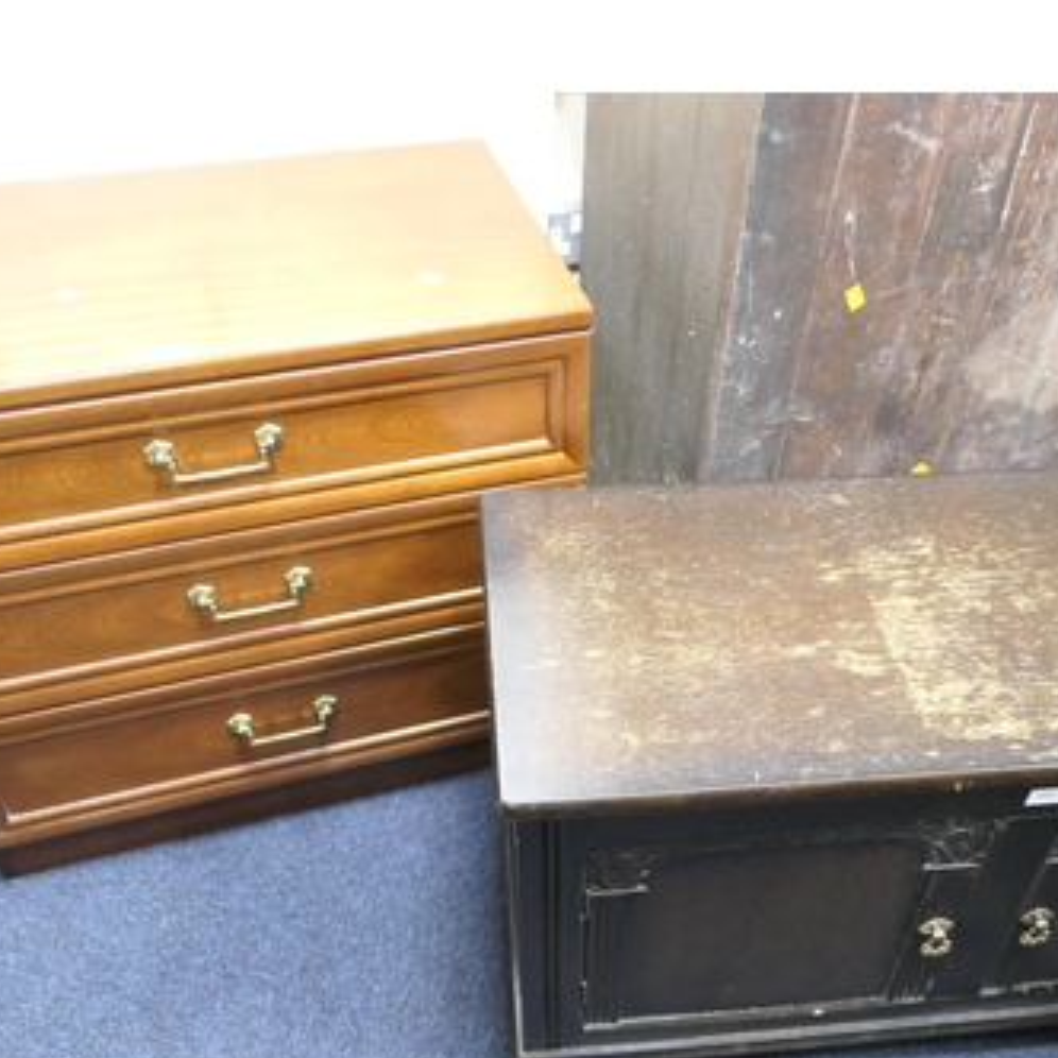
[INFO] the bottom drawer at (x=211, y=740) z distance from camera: 1.7 m
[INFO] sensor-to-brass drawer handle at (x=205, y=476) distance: 1.5 m
